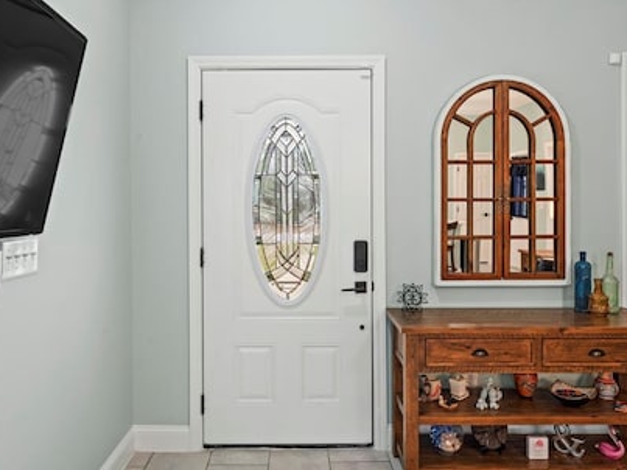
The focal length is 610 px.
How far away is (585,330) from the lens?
2.78 metres

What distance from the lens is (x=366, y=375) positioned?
3269mm

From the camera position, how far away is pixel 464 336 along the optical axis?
9.17ft

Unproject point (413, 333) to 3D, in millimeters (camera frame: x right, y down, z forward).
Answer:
(443, 438, 2773)

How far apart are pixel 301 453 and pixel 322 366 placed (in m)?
0.45

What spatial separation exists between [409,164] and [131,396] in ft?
6.22

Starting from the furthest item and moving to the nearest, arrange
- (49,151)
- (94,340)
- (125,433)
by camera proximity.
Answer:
1. (125,433)
2. (94,340)
3. (49,151)

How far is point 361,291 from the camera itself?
3.24m

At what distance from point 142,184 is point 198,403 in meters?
1.18

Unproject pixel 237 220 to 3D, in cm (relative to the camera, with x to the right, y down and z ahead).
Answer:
(-40, -8, 322)

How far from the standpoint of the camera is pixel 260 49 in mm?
3149

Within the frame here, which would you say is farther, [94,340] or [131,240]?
[131,240]

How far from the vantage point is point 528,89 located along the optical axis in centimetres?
317

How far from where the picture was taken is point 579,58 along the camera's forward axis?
320cm

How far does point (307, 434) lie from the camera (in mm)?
3278

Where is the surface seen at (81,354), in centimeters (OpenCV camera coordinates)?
(-94, 48, 250)

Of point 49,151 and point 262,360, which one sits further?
point 262,360

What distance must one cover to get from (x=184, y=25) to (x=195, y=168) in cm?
75

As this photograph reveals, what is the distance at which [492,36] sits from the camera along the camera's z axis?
125 inches

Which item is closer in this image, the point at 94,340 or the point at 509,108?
the point at 94,340

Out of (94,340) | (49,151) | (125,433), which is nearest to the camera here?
(49,151)

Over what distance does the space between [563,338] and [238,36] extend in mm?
2152

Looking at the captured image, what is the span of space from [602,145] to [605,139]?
0.04m
